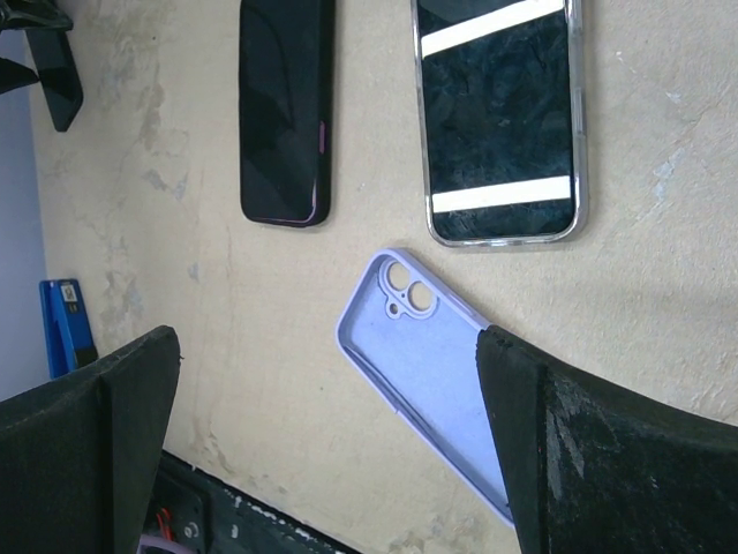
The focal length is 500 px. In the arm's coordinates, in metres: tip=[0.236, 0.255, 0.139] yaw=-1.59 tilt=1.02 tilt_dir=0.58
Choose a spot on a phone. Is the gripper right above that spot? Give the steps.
Phone: at (285, 28)
Going straight down, the gripper lands at: (508, 294)
Error right in the picture ≈ -0.136 m
Error up in the picture ≈ 0.152 m
Picture right, in the arm's axes = (cos(yaw), sin(yaw)) = (cos(-1.59), sin(-1.59)) = (-0.019, -1.000)
Picture up, in the arm's axes = (-sin(yaw), cos(yaw)) = (1.000, -0.019)
Move = error right × picture right + error up × picture up = -0.136 × (-0.019, -1.000) + 0.152 × (1.000, -0.019) = (0.155, 0.133) m
Goal = tip + move = (0.236, 0.255) + (0.155, 0.133) = (0.391, 0.388) m
Distance to move = √(0.155² + 0.133²) = 0.204 m
Lined up (within 0.02 m)? 0.204 ≥ 0.02, so no
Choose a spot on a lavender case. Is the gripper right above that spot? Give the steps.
Lavender case: at (407, 345)
Going straight down, the gripper lands at: (508, 294)
Error right in the picture ≈ -0.056 m
Error up in the picture ≈ -0.034 m
Picture right, in the arm's axes = (cos(yaw), sin(yaw)) = (cos(-1.59), sin(-1.59)) = (-0.019, -1.000)
Picture up, in the arm's axes = (-sin(yaw), cos(yaw)) = (1.000, -0.019)
Move = error right × picture right + error up × picture up = -0.056 × (-0.019, -1.000) + (-0.034) × (1.000, -0.019) = (-0.033, 0.057) m
Goal = tip + move = (0.236, 0.255) + (-0.033, 0.057) = (0.203, 0.312) m
Distance to move = √((-0.033)² + 0.057²) = 0.066 m
Lined up (within 0.02 m)? 0.066 ≥ 0.02, so no
